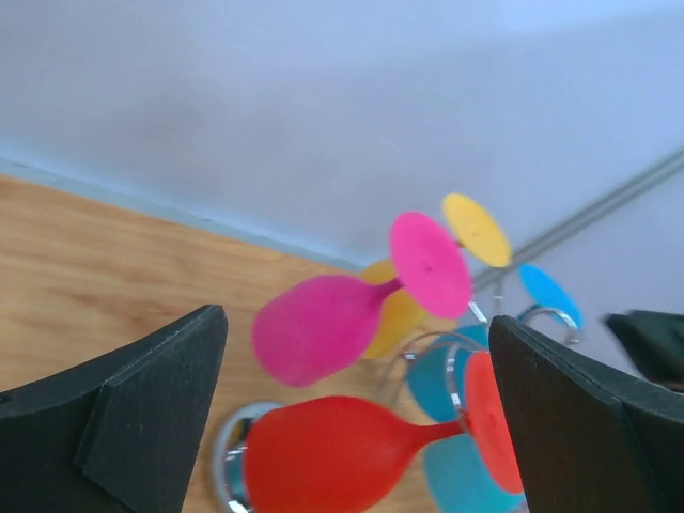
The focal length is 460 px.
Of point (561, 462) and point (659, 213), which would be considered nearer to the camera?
point (561, 462)

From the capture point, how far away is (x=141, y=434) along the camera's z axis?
0.310ft

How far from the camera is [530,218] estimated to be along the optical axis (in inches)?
34.75

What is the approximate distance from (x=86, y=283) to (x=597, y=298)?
0.84 meters

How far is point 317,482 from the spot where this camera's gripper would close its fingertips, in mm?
171

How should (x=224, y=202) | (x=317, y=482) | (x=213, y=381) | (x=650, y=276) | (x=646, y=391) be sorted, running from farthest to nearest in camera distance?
(x=650, y=276), (x=224, y=202), (x=317, y=482), (x=213, y=381), (x=646, y=391)

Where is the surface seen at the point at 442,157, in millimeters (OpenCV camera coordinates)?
(150, -146, 678)

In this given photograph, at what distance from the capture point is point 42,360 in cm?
42.1

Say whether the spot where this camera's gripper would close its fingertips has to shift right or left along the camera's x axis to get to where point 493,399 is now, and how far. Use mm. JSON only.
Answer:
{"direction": "right", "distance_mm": 73}

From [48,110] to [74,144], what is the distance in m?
0.05

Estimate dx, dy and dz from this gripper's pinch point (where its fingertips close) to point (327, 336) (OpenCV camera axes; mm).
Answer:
(-14, 36, 179)

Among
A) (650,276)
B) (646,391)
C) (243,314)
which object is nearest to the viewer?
(646,391)

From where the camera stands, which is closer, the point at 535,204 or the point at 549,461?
the point at 549,461

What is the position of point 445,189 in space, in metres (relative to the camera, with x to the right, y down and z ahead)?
(0.169, -0.109, 0.748)

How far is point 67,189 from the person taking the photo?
0.55 meters

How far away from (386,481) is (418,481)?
1.431 feet

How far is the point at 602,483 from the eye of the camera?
77 millimetres

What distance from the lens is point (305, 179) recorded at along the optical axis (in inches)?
25.66

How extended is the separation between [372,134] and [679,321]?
40.2 centimetres

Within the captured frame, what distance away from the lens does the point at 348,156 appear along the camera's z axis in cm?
63.5

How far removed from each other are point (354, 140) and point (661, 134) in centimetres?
53.7

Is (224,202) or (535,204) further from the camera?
(535,204)

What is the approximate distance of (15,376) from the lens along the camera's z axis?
0.40 m

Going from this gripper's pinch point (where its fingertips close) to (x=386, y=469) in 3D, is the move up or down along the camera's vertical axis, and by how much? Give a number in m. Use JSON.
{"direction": "down", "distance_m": 0.103}

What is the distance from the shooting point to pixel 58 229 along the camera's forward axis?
0.50 m

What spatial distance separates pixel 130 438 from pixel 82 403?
0.02m

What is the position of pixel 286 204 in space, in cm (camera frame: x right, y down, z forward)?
(-8.1, -7.7, 69.0)
